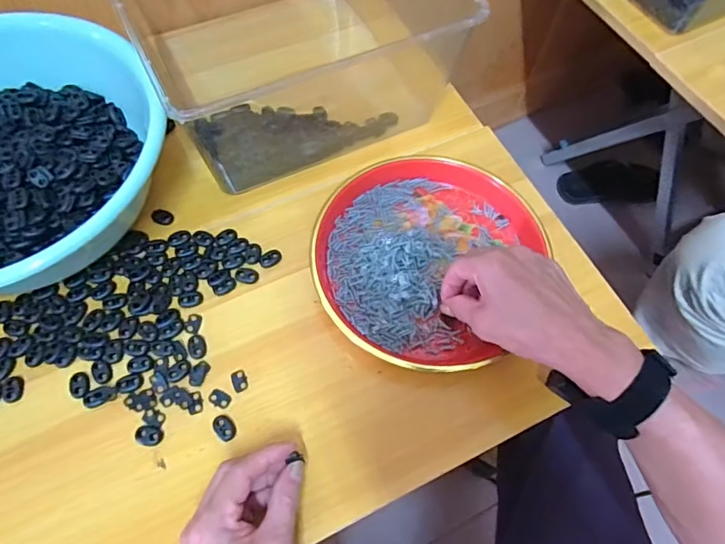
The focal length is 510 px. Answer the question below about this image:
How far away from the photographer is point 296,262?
48.7 centimetres

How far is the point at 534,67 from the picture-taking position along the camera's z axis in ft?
3.18

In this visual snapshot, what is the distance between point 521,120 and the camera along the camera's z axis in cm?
117.5

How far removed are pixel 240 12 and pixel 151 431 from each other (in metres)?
0.48

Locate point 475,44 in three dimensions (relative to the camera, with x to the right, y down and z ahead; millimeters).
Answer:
(205, -413, 921)

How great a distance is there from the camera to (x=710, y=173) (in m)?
1.02

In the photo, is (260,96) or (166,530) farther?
(260,96)

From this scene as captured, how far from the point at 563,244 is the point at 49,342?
0.48 meters

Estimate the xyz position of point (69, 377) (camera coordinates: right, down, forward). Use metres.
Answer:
(-0.243, 0.087, 0.425)

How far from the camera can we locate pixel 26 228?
17.72 inches

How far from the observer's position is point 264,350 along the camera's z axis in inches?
17.67

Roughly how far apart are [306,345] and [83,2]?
16.95 inches

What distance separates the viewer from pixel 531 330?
37.3 cm

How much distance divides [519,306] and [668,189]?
68.8 centimetres

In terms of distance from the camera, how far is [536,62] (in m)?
0.96

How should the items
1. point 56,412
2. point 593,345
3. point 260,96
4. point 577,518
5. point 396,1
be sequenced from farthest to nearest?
point 396,1 > point 260,96 > point 577,518 > point 56,412 > point 593,345

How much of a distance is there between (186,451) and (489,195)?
1.194 feet

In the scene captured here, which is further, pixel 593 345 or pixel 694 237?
pixel 694 237

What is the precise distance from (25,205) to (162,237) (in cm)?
11.8

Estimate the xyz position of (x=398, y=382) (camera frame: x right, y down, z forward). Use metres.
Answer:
(0.031, 0.095, 0.442)

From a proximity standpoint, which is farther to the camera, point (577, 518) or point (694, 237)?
point (694, 237)

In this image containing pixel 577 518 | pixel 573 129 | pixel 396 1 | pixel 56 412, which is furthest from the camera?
pixel 573 129

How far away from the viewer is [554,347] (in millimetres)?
365
